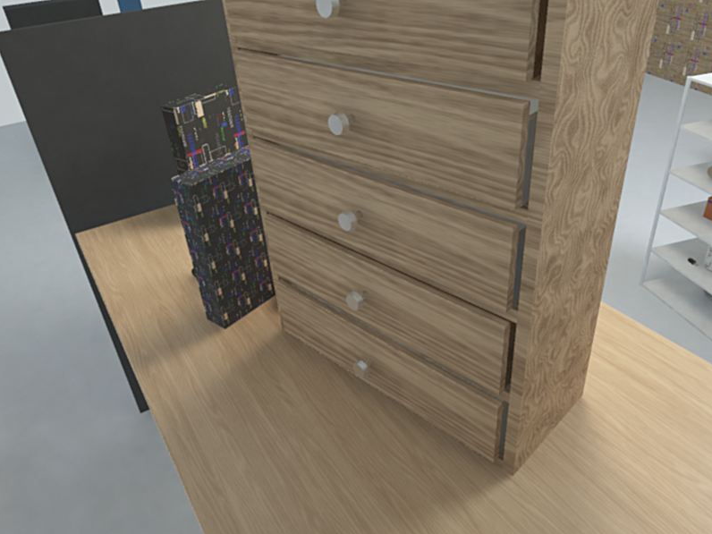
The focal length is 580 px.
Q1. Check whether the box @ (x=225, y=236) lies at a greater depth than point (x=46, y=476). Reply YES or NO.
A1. NO.

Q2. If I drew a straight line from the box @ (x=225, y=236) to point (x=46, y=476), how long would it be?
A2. 121.6 centimetres.

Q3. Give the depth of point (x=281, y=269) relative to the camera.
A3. 97.1 centimetres.

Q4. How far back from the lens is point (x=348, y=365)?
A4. 95.2 centimetres.

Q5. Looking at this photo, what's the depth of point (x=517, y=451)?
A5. 76.5 centimetres.

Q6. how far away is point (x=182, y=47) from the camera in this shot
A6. 151.4 centimetres.

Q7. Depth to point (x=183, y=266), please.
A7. 131.3 centimetres.

